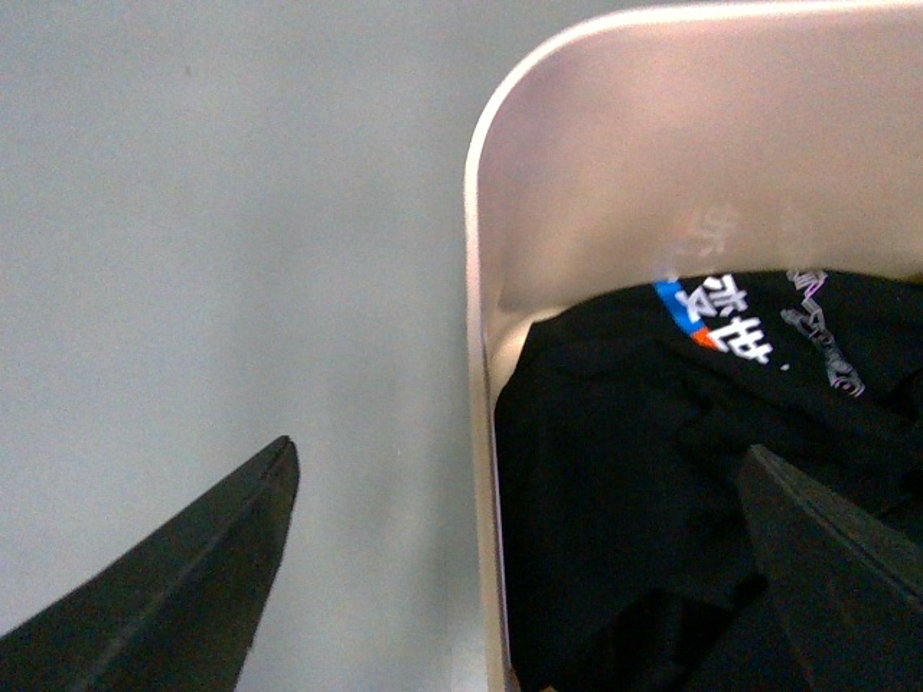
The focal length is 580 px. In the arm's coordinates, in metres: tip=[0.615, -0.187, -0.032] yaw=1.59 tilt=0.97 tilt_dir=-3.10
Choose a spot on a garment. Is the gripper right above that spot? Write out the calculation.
Garment: at (649, 477)
Spot straight below the gripper: (503, 513)
Gap right in the picture: about 0.084 m
Gap up in the picture: about 0.043 m
Picture right, in the arm's axes = (cos(yaw), sin(yaw)) = (cos(1.59), sin(1.59)) = (-0.019, 1.000)
Picture up, in the arm's axes = (-sin(yaw), cos(yaw)) = (-1.000, -0.019)
Move = gap right * picture right + gap up * picture up = 0.084 * (-0.019, 1.000) + 0.043 * (-1.000, -0.019) = (-0.045, 0.083) m
New position = tip + move = (0.615, -0.187) + (-0.045, 0.083) = (0.570, -0.104) m
Length of the move = sqrt((-0.045)^2 + 0.083^2) = 0.094 m
Lined up (within 0.02 m)? 0.094 >= 0.02, so no
